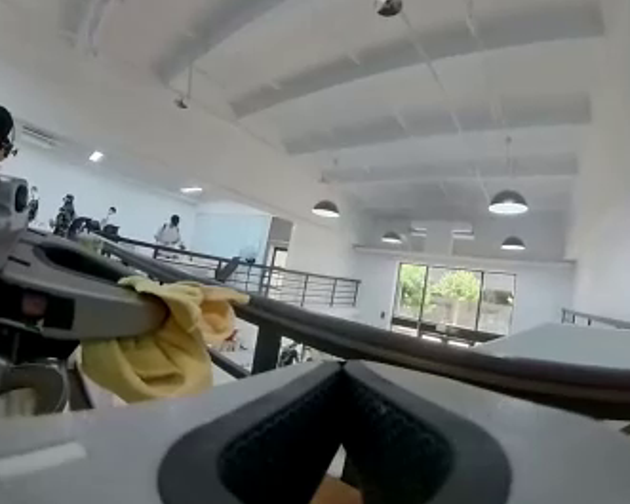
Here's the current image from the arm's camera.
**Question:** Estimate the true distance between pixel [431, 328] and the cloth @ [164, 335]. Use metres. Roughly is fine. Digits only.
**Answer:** 6.4

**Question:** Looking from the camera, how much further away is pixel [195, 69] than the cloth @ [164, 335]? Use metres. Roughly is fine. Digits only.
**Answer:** 3.4

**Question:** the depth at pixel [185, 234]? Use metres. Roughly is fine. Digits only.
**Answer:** 5.7

